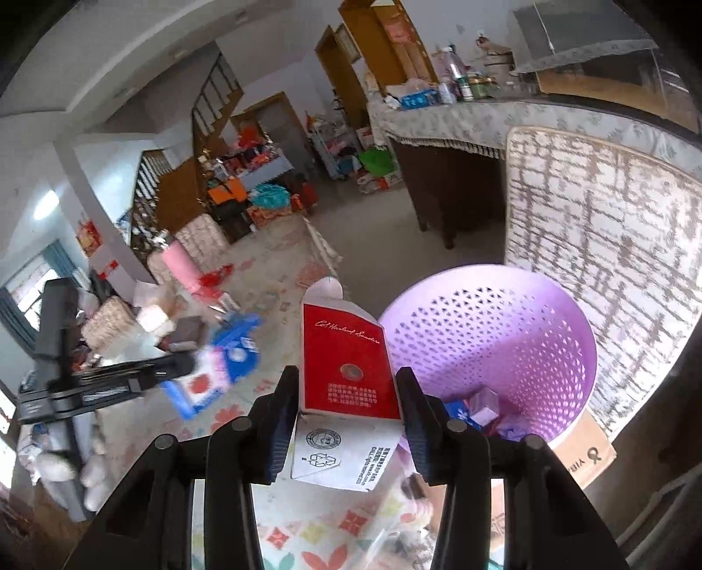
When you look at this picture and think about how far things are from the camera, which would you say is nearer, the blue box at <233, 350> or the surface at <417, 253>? blue box at <233, 350>
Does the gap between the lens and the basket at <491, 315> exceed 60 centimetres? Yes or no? no
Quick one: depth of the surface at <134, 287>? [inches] 93.6
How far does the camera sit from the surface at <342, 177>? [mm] 3766
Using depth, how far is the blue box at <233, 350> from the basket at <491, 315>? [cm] 29.1
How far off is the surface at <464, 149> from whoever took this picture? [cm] 86.7
